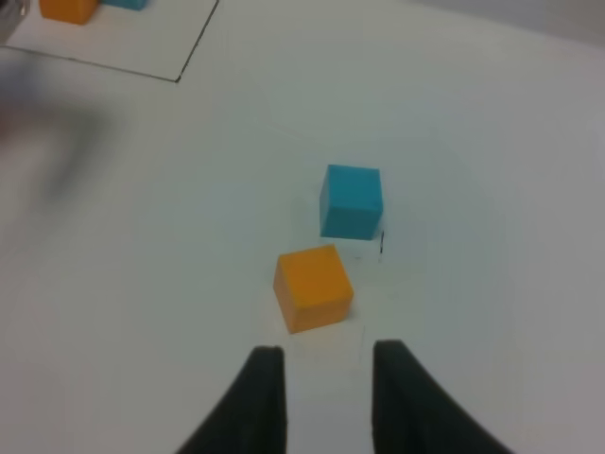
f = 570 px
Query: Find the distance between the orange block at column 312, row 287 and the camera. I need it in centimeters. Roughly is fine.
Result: 37 cm
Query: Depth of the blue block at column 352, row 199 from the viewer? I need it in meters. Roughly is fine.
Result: 0.42 m
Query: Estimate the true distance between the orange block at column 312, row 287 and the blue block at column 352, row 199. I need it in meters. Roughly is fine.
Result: 0.08 m
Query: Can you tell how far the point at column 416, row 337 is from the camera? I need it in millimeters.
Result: 399 mm
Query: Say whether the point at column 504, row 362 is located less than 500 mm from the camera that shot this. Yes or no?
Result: yes
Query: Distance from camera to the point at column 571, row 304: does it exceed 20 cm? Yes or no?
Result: yes
